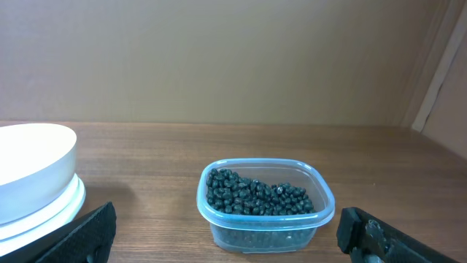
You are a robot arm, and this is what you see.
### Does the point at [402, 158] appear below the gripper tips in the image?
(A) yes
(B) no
B

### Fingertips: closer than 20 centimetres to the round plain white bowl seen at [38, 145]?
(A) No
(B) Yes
A

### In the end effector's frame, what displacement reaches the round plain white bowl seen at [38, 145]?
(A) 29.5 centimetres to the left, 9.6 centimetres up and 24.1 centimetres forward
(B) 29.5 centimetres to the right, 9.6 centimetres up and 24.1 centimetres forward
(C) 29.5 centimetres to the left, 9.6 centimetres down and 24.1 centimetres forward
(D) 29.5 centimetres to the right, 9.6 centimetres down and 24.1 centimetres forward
C

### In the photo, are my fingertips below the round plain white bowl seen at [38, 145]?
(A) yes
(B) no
A

